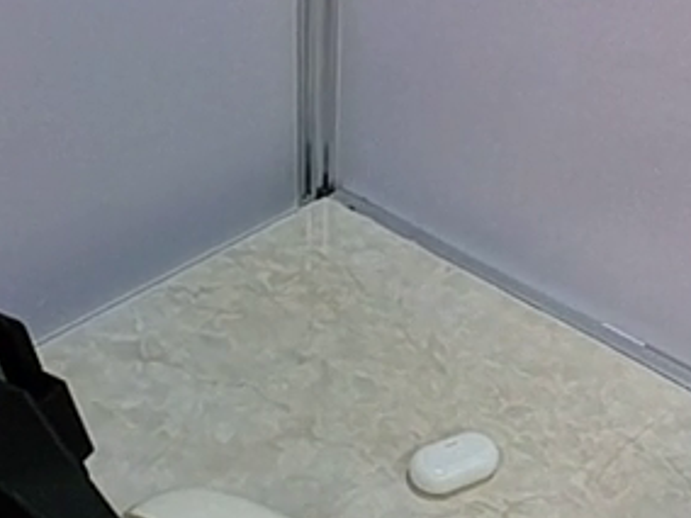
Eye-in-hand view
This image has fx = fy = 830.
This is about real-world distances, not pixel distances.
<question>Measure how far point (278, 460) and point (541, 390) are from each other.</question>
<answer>22.1 cm</answer>
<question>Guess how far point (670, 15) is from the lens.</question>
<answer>58.1 cm</answer>
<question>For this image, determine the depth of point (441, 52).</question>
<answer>75.4 cm</answer>
